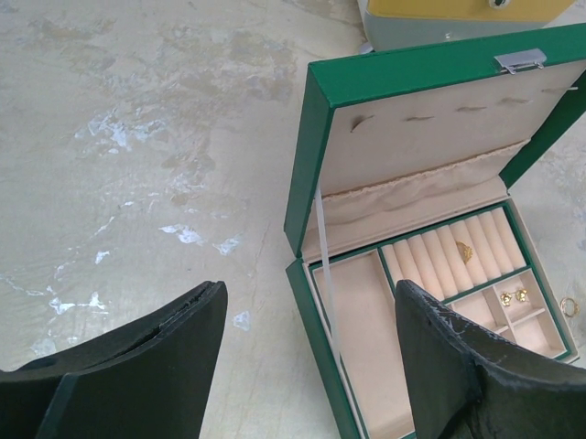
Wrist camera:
If the image is read out row by row starting from the top, is the box lid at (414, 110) reached before the charm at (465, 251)?

yes

Of the charm and the box lid, is the box lid the one that isn't nearer the camera?

no

From the camera's view, which way would the box lid have to be slid to move it away from the gripper, right or left?

right

If you covered the half of the photo that does show the charm, which half would stay visible, left or right?

left

Suppose the photo is turned upside down. Does the box lid end up nearer the top than the charm?

no

